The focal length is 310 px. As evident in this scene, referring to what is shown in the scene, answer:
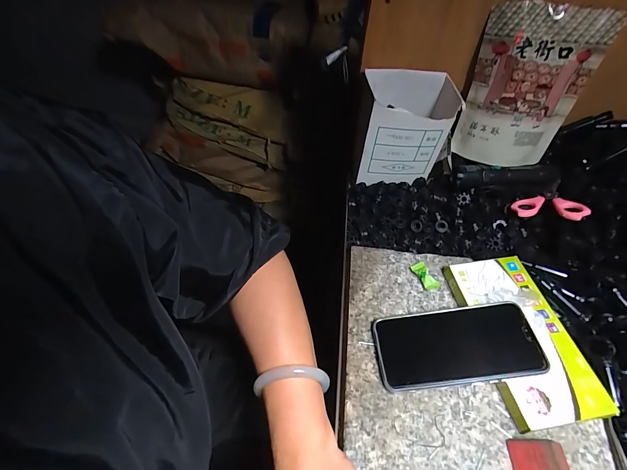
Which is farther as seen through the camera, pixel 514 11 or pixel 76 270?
pixel 514 11

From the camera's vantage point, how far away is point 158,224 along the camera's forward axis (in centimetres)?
20.9

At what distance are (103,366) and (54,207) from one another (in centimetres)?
10.3

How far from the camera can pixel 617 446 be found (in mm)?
292

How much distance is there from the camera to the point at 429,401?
307mm

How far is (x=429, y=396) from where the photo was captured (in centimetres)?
31.0

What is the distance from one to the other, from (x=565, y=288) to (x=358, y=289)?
25.6 centimetres

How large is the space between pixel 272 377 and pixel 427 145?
0.369 m

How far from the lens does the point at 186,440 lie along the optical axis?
287 mm

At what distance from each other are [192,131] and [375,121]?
92.7 centimetres

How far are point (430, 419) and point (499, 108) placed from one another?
1.298ft

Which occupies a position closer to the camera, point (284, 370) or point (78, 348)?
point (78, 348)

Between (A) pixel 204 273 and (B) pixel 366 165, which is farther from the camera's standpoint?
(B) pixel 366 165

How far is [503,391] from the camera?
312 mm

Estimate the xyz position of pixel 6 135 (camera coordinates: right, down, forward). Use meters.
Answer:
(-0.153, -0.050, 0.155)

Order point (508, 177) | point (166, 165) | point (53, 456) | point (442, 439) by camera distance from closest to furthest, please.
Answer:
point (53, 456), point (166, 165), point (442, 439), point (508, 177)

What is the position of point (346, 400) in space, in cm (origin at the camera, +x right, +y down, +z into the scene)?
(3.2, 16.2, 30.4)

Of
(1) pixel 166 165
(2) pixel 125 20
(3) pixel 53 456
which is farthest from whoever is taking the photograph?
(2) pixel 125 20

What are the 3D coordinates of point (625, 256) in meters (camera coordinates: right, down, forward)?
(0.399, 0.027, 0.397)

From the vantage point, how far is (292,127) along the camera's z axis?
98.2 centimetres

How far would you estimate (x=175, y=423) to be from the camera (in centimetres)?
27.0

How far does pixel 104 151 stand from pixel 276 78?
796mm

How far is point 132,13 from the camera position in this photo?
788 mm
